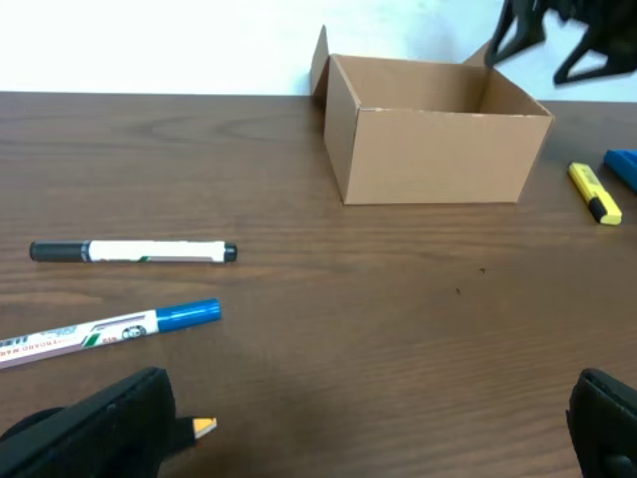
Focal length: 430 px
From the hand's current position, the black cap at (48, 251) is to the left.
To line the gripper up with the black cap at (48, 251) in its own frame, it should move 0.226 meters left and 0.069 meters down.
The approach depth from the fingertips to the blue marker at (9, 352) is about 0.115 meters.
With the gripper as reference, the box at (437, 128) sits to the right.
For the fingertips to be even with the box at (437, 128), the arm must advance 0.311 meters.
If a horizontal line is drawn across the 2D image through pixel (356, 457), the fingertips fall above it.
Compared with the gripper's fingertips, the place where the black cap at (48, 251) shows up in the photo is higher.
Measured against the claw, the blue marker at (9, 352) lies left.
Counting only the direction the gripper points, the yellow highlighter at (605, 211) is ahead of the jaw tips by 0.346 meters.
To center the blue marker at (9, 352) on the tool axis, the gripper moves 0.200 meters left and 0.090 meters down.
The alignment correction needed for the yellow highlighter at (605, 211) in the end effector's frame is 0.249 meters right and 0.100 meters down.
